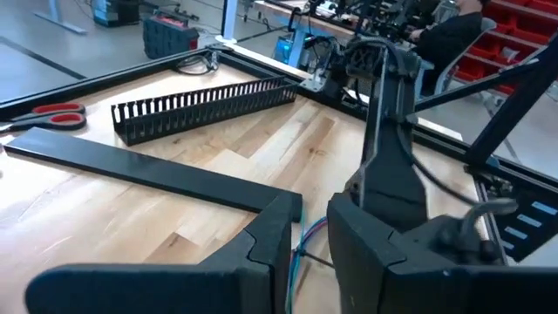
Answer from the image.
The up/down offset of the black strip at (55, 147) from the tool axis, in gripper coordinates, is 2.3 inches down.
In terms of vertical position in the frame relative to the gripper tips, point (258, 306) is further down.
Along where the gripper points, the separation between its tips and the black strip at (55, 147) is 10.3 inches.
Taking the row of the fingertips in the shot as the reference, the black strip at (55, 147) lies above it.
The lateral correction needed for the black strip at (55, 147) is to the left.
